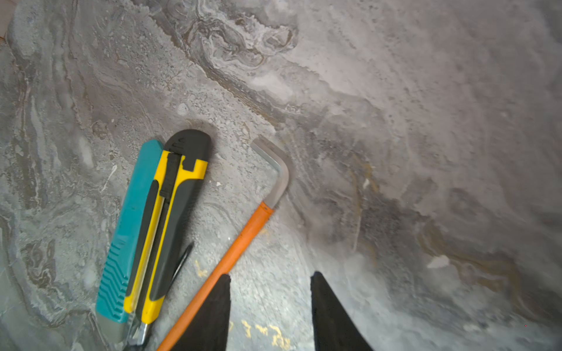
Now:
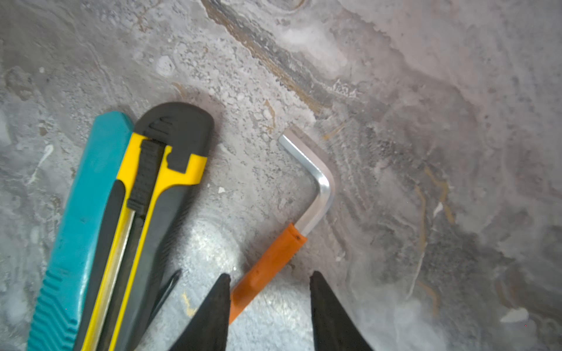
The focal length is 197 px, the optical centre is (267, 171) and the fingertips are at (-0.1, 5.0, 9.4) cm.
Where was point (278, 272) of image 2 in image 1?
[258, 238]
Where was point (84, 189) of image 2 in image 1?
[134, 189]
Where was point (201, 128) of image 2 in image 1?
[203, 143]
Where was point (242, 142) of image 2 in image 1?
[230, 151]
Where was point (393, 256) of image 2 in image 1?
[338, 221]
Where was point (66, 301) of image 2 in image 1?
[122, 263]
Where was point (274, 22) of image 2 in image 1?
[246, 74]
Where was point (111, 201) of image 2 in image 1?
[150, 194]
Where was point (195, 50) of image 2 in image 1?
[200, 97]
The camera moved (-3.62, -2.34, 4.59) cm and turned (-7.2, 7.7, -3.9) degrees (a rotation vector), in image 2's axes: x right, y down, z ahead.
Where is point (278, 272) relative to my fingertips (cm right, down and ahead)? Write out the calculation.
Match in image 1: (258, 238)
Lens distortion: small
Corrected for the turn = (258, 238) rotated by (7.2, -7.7, 3.9) degrees = (228, 211)
Parallax in y = 211 − 272 = -61 px
Pixels from centre = 211 − 171 = 40 px
Depth = (focal length × move down − pixels from centre × move ahead) ÷ parallax = (197 × (-2.34) − 40 × 4.59) ÷ (-61) = (-460.98 − 183.6) ÷ (-61) = -644.58 ÷ (-61) = 10.6 cm
Right of the camera ≈ 0.6 cm
Down from the camera ≈ 5.1 cm
Offset = (right, down, depth) − fingertips = (0.6, 5.1, 10.6) − (-0.1, 5.0, 9.4) = (0.7, 0.1, 1.2) cm
If I closed now, would that point be between the fingertips? maybe
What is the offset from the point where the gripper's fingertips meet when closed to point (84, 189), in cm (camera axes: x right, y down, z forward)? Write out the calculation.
Match in image 1: (134, 189)
Lens distortion: small
Corrected for the turn = (134, 189) rotated by (7.2, -7.7, 3.9) degrees = (91, 154)
Parallax in y = 154 − 189 = -35 px
Pixels from centre = 154 − 171 = -17 px
Depth = (focal length × move down − pixels from centre × move ahead) ÷ parallax = (197 × (-2.34) − (-17) × 4.59) ÷ (-35) = (-460.98 − (-78.03)) ÷ (-35) = -382.95 ÷ (-35) = 10.9 cm
Right of the camera = (x − centre x) × depth ÷ focal length = (84 − 267) × 10.9 ÷ 197 = -10.1 cm
Down from the camera = (y − centre y) × depth ÷ focal length = (189 − 171) × 10.9 ÷ 197 = 1.0 cm
Offset = (right, down, depth) − fingertips = (-10.1, 1.0, 10.9) − (-0.1, 5.0, 9.4) = (-10.0, -4.0, 1.5) cm
If I closed now, would that point be between the fingertips? no
